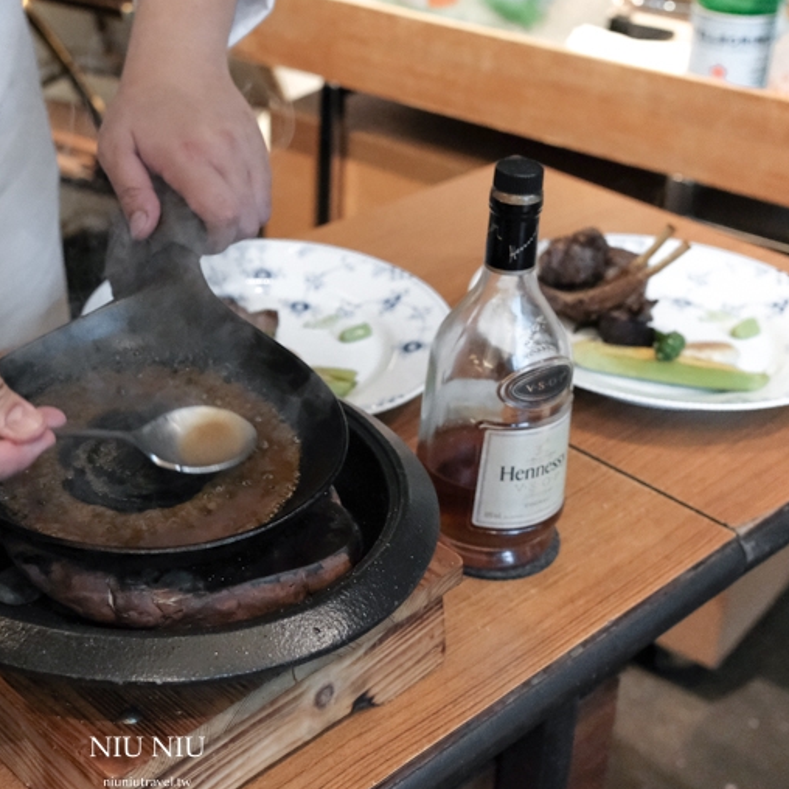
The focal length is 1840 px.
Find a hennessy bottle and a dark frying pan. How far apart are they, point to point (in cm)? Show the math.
Hennessy bottle: at (500, 398), depth ≈ 111.4 cm
Dark frying pan: at (171, 342), depth ≈ 116.5 cm
Gap in the image plane ≈ 20.1 cm
Depth gap = 116.5 - 111.4 = 5.1 cm
Total distance = √(gap in the image plane² + depth gap²) = √(20.1² + 5.1²) = 20.7 cm
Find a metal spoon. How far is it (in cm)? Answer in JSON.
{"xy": [156, 437], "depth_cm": 107.8}
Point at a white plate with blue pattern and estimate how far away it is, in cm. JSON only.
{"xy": [334, 309], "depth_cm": 148.4}
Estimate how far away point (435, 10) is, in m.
2.158
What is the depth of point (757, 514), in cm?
121.1
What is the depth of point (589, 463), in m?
1.276
